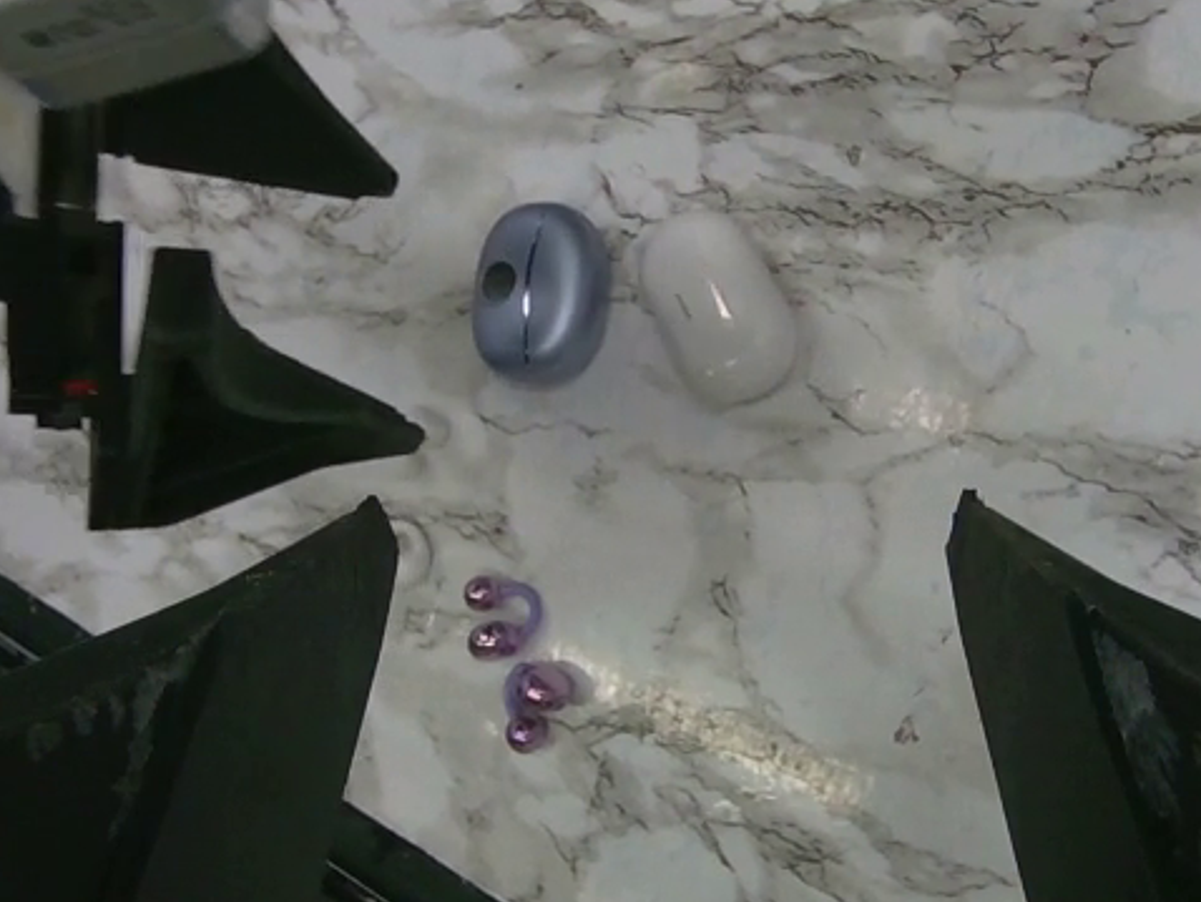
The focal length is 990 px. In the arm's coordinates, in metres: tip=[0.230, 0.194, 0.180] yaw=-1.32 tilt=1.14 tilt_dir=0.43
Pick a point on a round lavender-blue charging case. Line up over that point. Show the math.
Round lavender-blue charging case: at (541, 292)
Where the gripper would land: (888, 580)
Offset right in the image ≈ -0.105 m
Offset up in the image ≈ 0.097 m
Image right, in the arm's axes = (cos(yaw), sin(yaw)) = (cos(-1.32), sin(-1.32)) = (0.248, -0.969)
Image up, in the arm's axes = (-sin(yaw), cos(yaw)) = (0.969, 0.248)
Move = offset right × image right + offset up × image up = -0.105 × (0.248, -0.969) + 0.097 × (0.969, 0.248) = (0.068, 0.126) m
Goal = tip + move = (0.230, 0.194) + (0.068, 0.126) = (0.298, 0.320) m
Length of the move = √(0.068² + 0.126²) = 0.143 m
Lined up before the move (within 0.02 m)? 0.143 ≥ 0.02, so no
